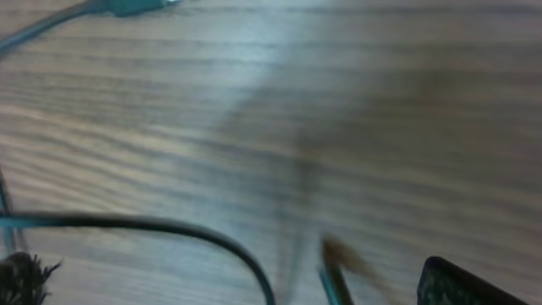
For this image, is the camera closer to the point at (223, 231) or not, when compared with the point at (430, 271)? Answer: no
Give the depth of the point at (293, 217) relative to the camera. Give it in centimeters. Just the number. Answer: 17.0
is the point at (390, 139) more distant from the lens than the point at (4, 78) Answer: no
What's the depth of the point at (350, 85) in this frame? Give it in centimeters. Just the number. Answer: 14.5
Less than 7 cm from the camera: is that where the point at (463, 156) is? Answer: no
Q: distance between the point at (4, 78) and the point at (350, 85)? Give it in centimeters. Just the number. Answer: 16.4
